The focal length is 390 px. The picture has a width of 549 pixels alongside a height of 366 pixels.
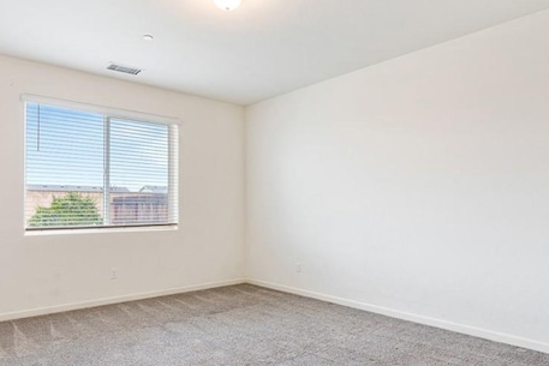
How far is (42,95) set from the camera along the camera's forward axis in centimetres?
399

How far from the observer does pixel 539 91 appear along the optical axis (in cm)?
308

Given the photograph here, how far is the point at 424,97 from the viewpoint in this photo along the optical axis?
12.4ft

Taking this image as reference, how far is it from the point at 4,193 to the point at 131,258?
1487 millimetres

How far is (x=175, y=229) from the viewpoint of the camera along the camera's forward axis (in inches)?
196

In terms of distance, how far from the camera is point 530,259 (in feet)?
10.1

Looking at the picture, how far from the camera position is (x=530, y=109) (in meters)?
3.13

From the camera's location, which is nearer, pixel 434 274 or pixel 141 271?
pixel 434 274

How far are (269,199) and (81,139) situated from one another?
8.09 feet

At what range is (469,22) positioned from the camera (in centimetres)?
326

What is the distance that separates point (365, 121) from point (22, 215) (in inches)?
146

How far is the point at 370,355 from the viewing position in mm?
2892

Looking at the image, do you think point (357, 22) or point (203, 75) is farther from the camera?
point (203, 75)

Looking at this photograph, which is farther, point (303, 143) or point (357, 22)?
point (303, 143)

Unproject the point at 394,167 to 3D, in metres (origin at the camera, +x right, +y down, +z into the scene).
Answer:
(1.22, -0.16, 4.00)

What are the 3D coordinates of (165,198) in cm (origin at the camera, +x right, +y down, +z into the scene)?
(-143, 21, 503)

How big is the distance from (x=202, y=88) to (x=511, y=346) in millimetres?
4156

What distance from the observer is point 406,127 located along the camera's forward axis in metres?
3.93

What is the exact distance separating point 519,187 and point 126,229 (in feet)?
13.1

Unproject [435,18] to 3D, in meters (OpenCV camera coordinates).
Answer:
(1.28, -1.31, 3.19)

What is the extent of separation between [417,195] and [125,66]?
329 cm

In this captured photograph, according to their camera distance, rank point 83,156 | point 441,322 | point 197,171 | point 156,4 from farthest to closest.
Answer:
point 197,171
point 83,156
point 441,322
point 156,4

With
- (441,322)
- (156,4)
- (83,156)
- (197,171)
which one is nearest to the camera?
(156,4)
